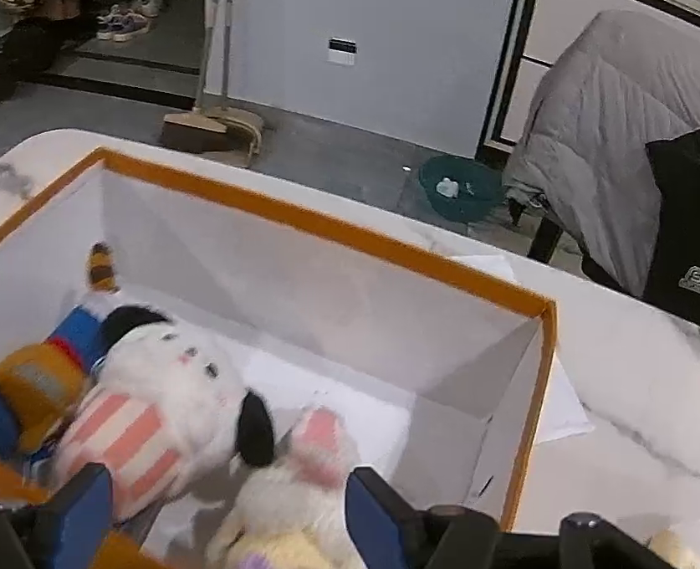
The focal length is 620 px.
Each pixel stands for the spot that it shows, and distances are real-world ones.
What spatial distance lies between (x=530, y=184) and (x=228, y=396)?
2.374 feet

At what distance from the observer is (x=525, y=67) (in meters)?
1.82

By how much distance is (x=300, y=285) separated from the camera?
39.9 centimetres

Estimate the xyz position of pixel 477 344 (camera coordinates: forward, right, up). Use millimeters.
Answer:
(376, 78, -35)

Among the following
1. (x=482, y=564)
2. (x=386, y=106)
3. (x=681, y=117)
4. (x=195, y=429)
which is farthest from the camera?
(x=386, y=106)

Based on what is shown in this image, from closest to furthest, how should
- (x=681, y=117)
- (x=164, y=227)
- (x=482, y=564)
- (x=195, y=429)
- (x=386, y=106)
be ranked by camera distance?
1. (x=482, y=564)
2. (x=195, y=429)
3. (x=164, y=227)
4. (x=681, y=117)
5. (x=386, y=106)

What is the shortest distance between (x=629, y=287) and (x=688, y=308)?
11.8 centimetres

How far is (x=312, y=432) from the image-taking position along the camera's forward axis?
0.32m

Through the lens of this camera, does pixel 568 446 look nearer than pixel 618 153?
Yes

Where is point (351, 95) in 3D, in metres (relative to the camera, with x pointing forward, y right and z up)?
(2.011, 0.020, 0.619)

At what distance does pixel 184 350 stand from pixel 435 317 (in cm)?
15.1

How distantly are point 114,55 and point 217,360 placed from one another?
2.60 meters

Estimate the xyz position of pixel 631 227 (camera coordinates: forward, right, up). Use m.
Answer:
(0.835, 0.405, 0.086)

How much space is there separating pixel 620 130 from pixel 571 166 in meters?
0.09

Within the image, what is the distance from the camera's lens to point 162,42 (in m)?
2.62

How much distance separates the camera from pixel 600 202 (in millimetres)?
858

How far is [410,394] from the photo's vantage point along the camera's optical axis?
1.382 ft

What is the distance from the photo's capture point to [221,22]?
187.0cm

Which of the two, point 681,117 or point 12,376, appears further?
point 681,117

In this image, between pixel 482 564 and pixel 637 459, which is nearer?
pixel 482 564

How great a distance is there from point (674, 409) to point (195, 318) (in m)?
0.39

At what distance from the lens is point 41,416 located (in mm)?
317

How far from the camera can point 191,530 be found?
32.1 cm
